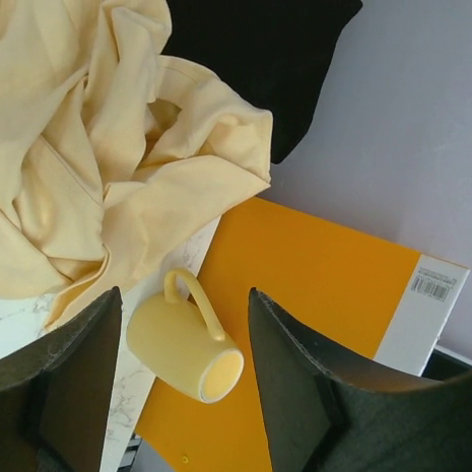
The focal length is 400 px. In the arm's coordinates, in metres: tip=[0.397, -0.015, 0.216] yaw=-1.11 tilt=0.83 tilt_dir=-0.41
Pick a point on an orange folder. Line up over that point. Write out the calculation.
Orange folder: at (323, 294)
Spot straight below the gripper: (45, 219)
Error right in the image ≈ 0.223 m
Error up in the image ≈ -0.105 m
Image right, in the arm's axes = (cos(yaw), sin(yaw)) = (cos(-1.11), sin(-1.11)) = (0.445, -0.896)
Image up, in the arm's axes = (-sin(yaw), cos(yaw)) = (0.896, 0.445)
Move = error right · image right + error up · image up = 0.223 · (0.445, -0.896) + (-0.105) · (0.896, 0.445) = (0.005, -0.247) m
New position = tip + move = (0.397, -0.015) + (0.005, -0.247) = (0.402, -0.262) m
Distance to move = √(0.005² + (-0.247)²) = 0.247 m
Lined up before moving (within 0.02 m)? 0.247 ≥ 0.02, so no
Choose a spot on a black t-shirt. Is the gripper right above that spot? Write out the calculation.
Black t-shirt: at (262, 51)
Spot straight below the gripper: (45, 219)
Error right in the image ≈ 0.236 m
Error up in the image ≈ 0.108 m
Image right, in the arm's axes = (cos(yaw), sin(yaw)) = (cos(-1.11), sin(-1.11)) = (0.445, -0.896)
Image up, in the arm's axes = (-sin(yaw), cos(yaw)) = (0.896, 0.445)
Move = error right · image right + error up · image up = 0.236 · (0.445, -0.896) + 0.108 · (0.896, 0.445) = (0.202, -0.163) m
New position = tip + move = (0.397, -0.015) + (0.202, -0.163) = (0.599, -0.178) m
Distance to move = √(0.202² + (-0.163)²) = 0.260 m
Lined up (within 0.02 m)? 0.260 ≥ 0.02, so no
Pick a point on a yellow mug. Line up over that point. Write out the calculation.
Yellow mug: at (181, 350)
Spot straight below the gripper: (45, 219)
Error right in the image ≈ 0.107 m
Error up in the image ≈ -0.149 m
Image right, in the arm's axes = (cos(yaw), sin(yaw)) = (cos(-1.11), sin(-1.11)) = (0.445, -0.896)
Image up, in the arm's axes = (-sin(yaw), cos(yaw)) = (0.896, 0.445)
Move = error right · image right + error up · image up = 0.107 · (0.445, -0.896) + (-0.149) · (0.896, 0.445) = (-0.086, -0.162) m
New position = tip + move = (0.397, -0.015) + (-0.086, -0.162) = (0.311, -0.177) m
Distance to move = √((-0.086)² + (-0.162)²) = 0.183 m
Lined up before moving (within 0.02 m)? 0.183 ≥ 0.02, so no
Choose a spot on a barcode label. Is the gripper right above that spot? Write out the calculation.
Barcode label: at (432, 286)
Spot straight below the gripper: (45, 219)
Error right in the image ≈ 0.243 m
Error up in the image ≈ -0.072 m
Image right, in the arm's axes = (cos(yaw), sin(yaw)) = (cos(-1.11), sin(-1.11)) = (0.445, -0.896)
Image up, in the arm's axes = (-sin(yaw), cos(yaw)) = (0.896, 0.445)
Move = error right · image right + error up · image up = 0.243 · (0.445, -0.896) + (-0.072) · (0.896, 0.445) = (0.044, -0.250) m
New position = tip + move = (0.397, -0.015) + (0.044, -0.250) = (0.441, -0.265) m
Distance to move = √(0.044² + (-0.250)²) = 0.254 m
Lined up (within 0.02 m)? 0.254 ≥ 0.02, so no
